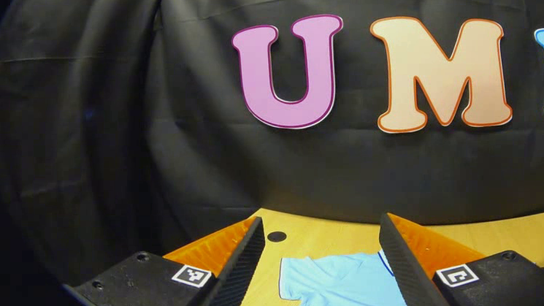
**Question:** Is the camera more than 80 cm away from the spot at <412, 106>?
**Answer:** no

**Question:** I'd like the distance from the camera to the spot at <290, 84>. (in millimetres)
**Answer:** Relative to the camera, the spot at <290, 84> sits at a depth of 519 mm.

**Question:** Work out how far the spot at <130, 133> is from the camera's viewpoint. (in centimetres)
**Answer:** The range from the camera to the spot at <130, 133> is 70 cm.

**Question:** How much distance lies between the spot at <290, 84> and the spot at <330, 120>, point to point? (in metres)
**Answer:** The actual distance between the spot at <290, 84> and the spot at <330, 120> is close to 0.13 m.

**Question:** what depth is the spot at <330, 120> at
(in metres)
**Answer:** Relative to the camera, the spot at <330, 120> sits at a depth of 0.50 m.

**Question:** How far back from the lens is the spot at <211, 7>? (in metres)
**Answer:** The camera sees the spot at <211, 7> at a depth of 0.56 m.

